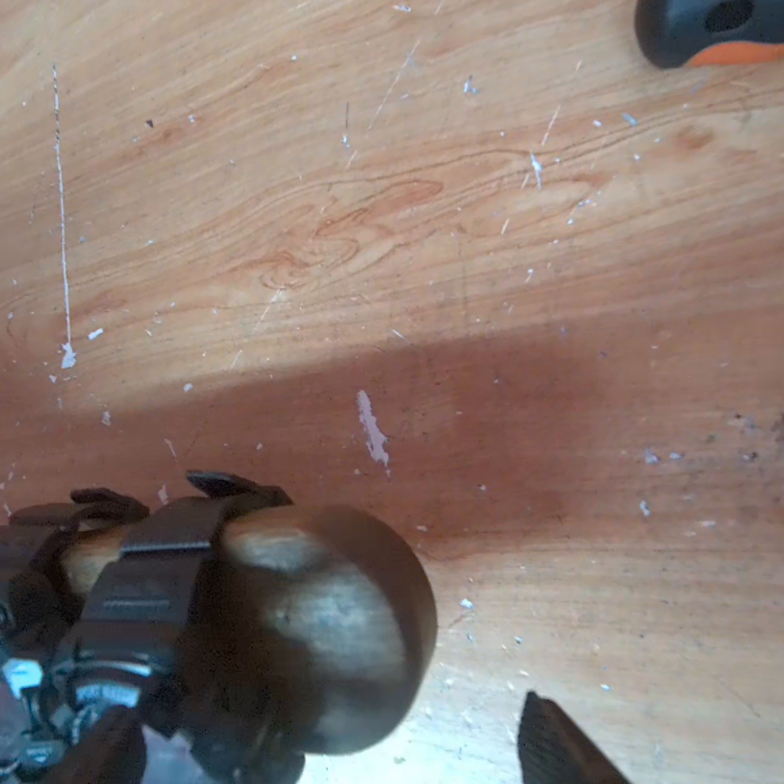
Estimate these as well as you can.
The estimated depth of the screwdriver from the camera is 15cm.
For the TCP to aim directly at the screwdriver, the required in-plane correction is 11cm right and 12cm up.
